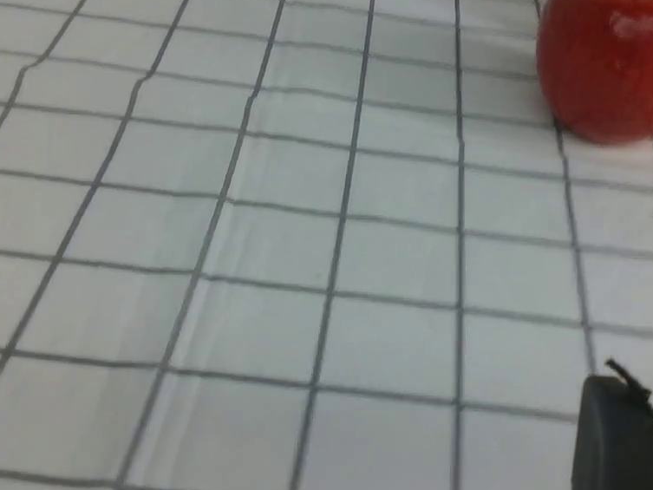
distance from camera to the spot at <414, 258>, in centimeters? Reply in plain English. That's 28.9 centimetres.
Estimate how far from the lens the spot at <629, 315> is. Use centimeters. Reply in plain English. I'd say 28.0 centimetres.
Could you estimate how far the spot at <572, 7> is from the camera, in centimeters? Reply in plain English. 31.6 centimetres or so.
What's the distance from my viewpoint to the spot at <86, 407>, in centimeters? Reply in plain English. 23.7 centimetres, roughly.
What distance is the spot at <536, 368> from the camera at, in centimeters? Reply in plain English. The depth is 26.0 centimetres.
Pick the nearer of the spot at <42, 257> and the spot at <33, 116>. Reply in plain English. The spot at <42, 257> is nearer.
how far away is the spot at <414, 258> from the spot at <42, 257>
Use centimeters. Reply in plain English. Best guess: 12.8 centimetres.
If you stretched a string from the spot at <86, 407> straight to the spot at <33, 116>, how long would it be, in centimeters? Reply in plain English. Straight line: 14.1 centimetres.
